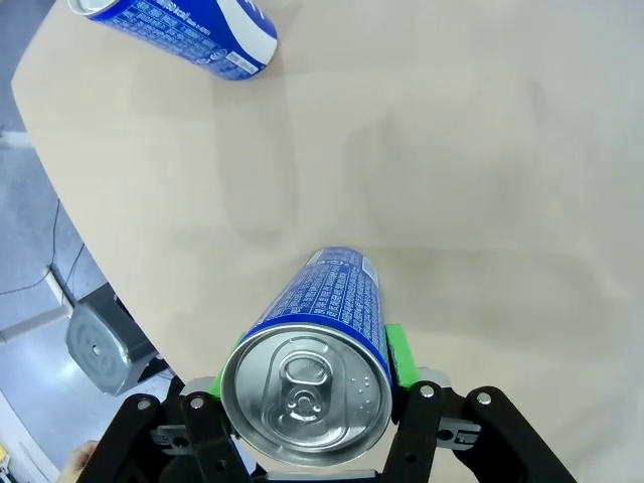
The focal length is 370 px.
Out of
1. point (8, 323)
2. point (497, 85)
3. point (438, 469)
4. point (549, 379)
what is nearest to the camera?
point (497, 85)

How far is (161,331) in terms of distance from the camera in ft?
0.89

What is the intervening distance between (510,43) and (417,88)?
0.229ft

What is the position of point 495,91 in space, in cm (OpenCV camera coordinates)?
(10.5, -9.4, 18.7)

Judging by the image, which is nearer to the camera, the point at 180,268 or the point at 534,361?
the point at 534,361

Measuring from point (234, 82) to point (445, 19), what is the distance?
0.14 m

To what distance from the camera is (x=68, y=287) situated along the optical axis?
1.43 meters

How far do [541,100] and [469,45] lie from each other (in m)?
0.06

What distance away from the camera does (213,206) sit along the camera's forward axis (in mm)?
241

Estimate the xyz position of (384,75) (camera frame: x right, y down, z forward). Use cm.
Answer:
(3.9, -10.4, 20.1)

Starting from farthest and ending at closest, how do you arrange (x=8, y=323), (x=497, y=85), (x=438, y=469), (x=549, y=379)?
(x=8, y=323) > (x=438, y=469) > (x=549, y=379) > (x=497, y=85)

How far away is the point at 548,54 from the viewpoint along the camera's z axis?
17.3cm

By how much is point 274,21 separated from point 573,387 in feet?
1.08

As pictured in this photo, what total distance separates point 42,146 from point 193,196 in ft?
0.65

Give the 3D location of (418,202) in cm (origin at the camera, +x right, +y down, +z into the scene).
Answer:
(5.8, -2.7, 21.0)

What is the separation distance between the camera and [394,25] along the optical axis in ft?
0.63

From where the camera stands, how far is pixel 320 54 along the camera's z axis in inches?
8.16

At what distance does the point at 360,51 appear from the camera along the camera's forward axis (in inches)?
7.93

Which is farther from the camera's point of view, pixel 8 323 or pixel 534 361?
pixel 8 323

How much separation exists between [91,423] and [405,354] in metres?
2.19

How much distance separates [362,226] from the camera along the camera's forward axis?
22.0cm

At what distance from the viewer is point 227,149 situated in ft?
0.76

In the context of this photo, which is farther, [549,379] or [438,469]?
[438,469]
